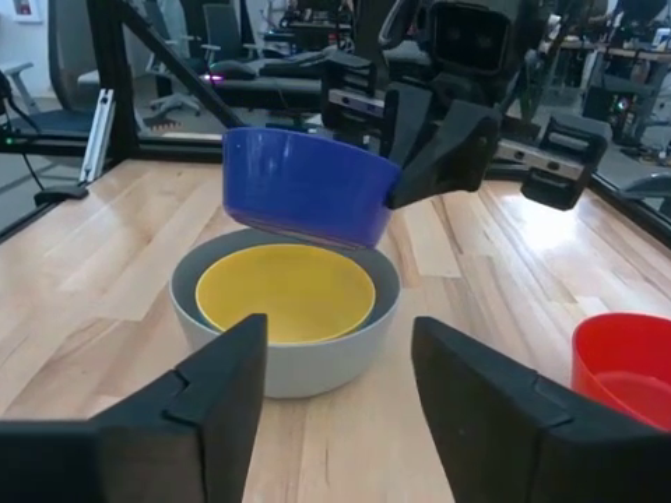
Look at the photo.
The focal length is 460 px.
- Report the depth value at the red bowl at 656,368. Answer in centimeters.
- 30.7 centimeters
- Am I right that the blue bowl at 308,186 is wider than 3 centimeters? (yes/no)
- Yes
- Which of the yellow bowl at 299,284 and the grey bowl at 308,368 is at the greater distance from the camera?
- The yellow bowl
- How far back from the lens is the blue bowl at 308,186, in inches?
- 9.5 inches
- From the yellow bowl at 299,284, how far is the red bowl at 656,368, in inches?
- 10.1 inches
